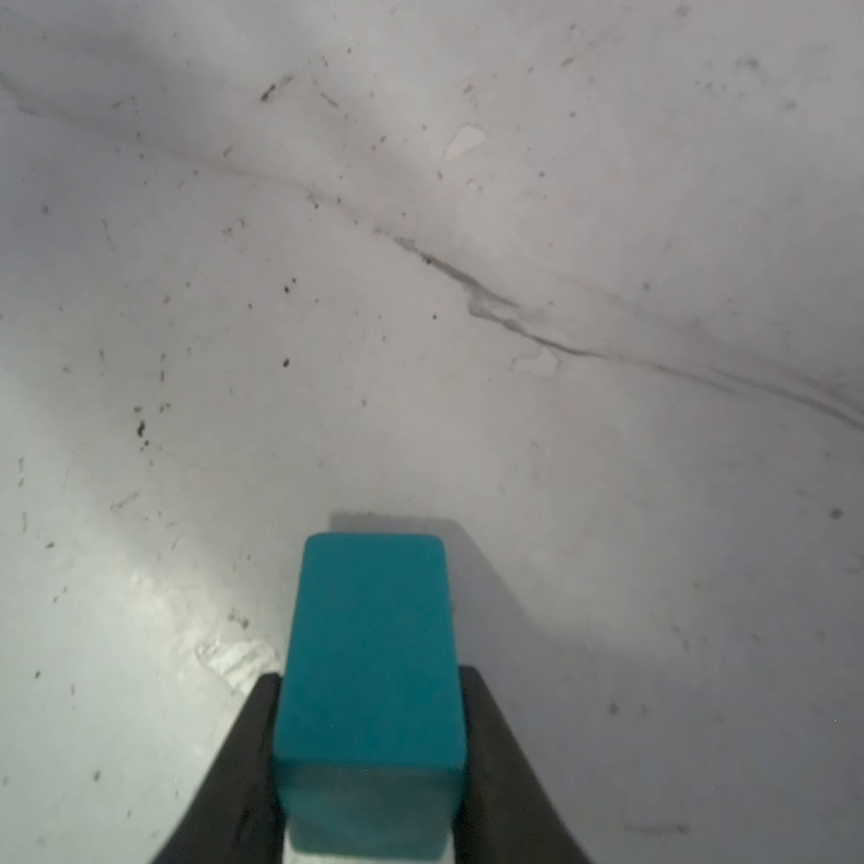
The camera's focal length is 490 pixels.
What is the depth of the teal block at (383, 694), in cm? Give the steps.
Real size ≈ 2.9 cm
Edges: (281, 691), (461, 698)
Size in the image = √((461 − 281)² + (698 − 691)²) = 180 px
Depth = focal length × real size ÷ size in the image = 490 × 2.9 ÷ 180 = 7.9 cm
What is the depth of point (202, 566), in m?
0.115
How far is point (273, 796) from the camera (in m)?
0.076
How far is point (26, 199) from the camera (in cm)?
13.0
